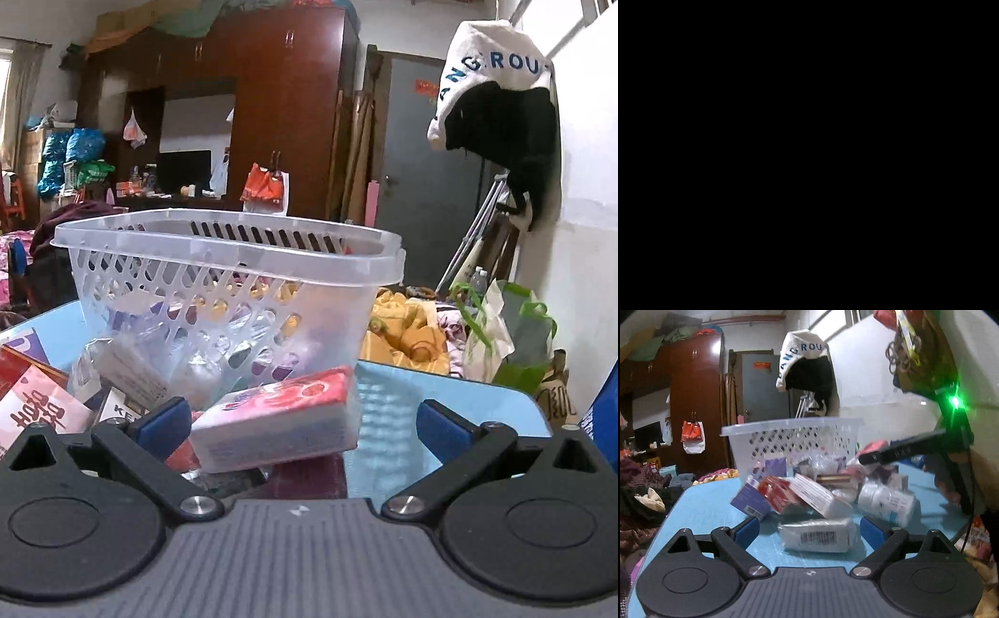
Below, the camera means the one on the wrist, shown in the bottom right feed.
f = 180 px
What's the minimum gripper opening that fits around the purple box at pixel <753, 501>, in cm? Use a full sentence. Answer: Edge to edge, the purple box at pixel <753, 501> spans 4.8cm.
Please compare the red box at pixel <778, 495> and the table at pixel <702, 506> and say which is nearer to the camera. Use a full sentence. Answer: Between the red box at pixel <778, 495> and the table at pixel <702, 506>, the one that comes first in depth is the red box.
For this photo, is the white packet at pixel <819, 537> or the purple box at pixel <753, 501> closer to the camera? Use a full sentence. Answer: Between the white packet at pixel <819, 537> and the purple box at pixel <753, 501>, the lens is nearest to the white packet.
